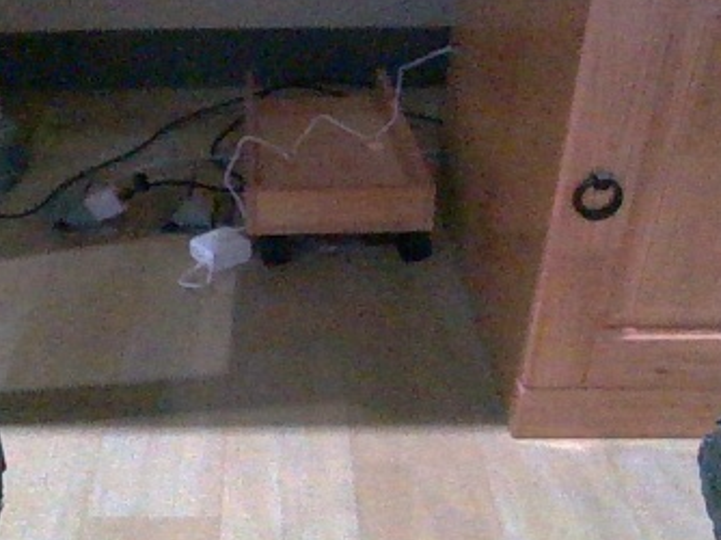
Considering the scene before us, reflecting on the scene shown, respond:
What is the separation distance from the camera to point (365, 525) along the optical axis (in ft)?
2.602

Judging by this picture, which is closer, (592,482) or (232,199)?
(592,482)

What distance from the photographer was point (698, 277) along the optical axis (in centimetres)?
81.2

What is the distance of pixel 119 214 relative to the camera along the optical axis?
126.5 cm

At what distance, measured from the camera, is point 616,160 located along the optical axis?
29.06 inches

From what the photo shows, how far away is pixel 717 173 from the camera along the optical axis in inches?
29.81

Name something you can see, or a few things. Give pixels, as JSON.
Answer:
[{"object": "wheeled wooden board", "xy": [333, 173]}]

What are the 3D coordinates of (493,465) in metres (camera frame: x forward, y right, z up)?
(0.869, 0.129, -0.193)

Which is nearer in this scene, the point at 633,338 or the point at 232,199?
the point at 633,338

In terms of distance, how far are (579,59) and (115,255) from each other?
28.08 inches

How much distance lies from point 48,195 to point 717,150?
96.5cm

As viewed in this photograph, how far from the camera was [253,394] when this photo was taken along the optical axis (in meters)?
0.939

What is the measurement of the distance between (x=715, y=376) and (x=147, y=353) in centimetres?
60.5

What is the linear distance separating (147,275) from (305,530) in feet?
1.567

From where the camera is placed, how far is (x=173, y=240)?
3.971 feet

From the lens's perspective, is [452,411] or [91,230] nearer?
[452,411]

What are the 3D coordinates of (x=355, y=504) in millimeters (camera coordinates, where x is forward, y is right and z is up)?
(815, -6, -220)

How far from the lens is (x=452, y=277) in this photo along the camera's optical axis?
3.793ft
